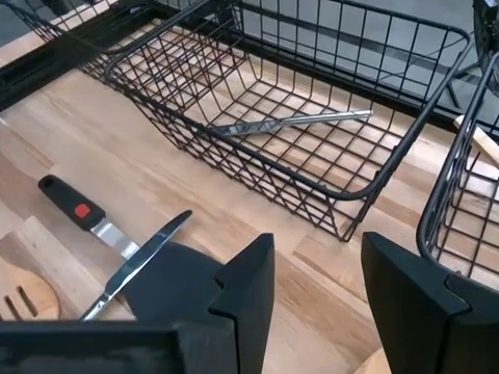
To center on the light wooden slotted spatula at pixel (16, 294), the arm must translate left.
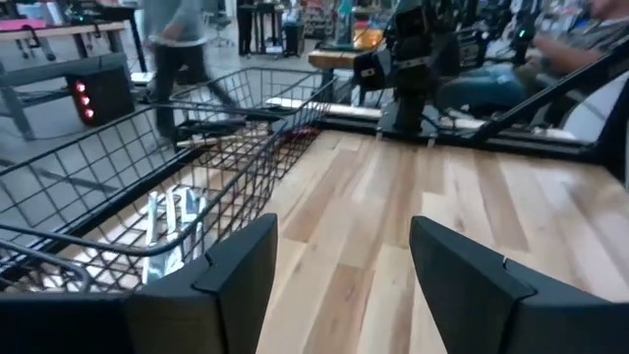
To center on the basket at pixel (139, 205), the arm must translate left.
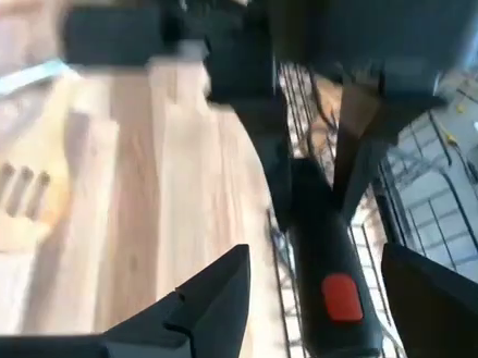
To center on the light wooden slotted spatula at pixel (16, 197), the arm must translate left.
